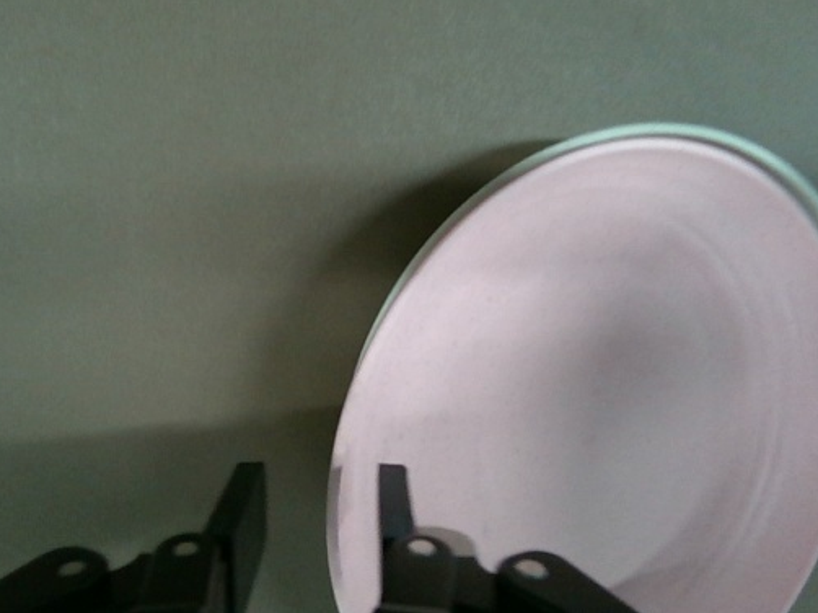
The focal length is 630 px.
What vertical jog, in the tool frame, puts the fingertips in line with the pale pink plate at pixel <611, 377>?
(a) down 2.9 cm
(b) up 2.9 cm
(b)
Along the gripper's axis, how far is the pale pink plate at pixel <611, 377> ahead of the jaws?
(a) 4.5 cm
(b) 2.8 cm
(a)
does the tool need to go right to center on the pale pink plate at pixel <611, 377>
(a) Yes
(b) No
(a)
